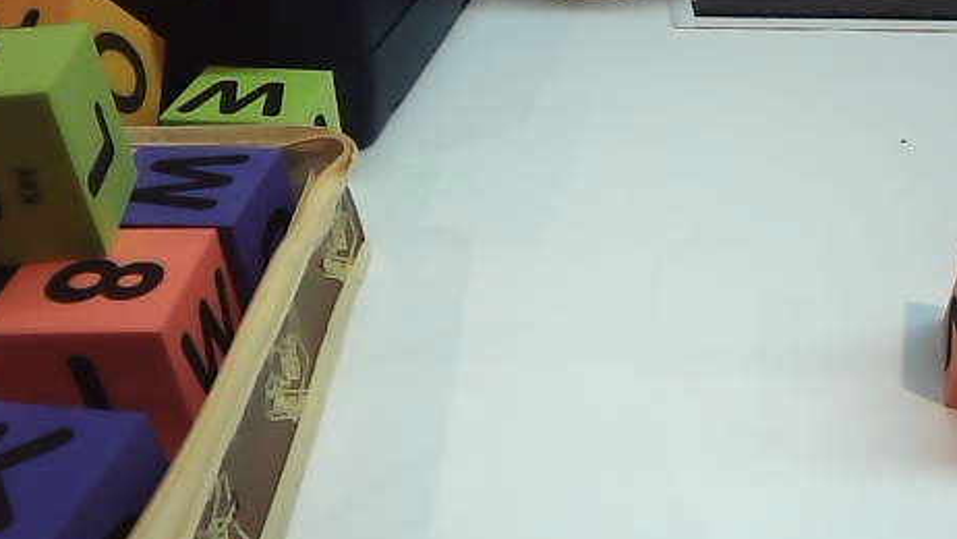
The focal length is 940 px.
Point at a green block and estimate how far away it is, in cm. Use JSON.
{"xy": [17, 150], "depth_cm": 25.3}
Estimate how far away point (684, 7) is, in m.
0.604
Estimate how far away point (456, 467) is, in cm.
28.2
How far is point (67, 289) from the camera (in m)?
0.263
